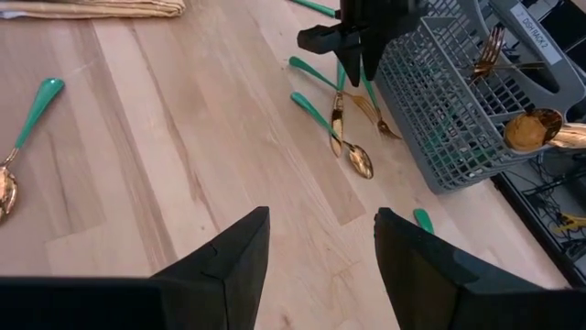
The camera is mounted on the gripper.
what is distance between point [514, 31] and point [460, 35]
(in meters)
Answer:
0.075
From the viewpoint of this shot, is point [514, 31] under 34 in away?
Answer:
yes
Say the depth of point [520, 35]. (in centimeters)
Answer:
39.9
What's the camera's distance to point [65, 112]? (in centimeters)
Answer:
31.0
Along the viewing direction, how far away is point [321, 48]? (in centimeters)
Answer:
36.7
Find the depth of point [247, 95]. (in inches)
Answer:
16.4
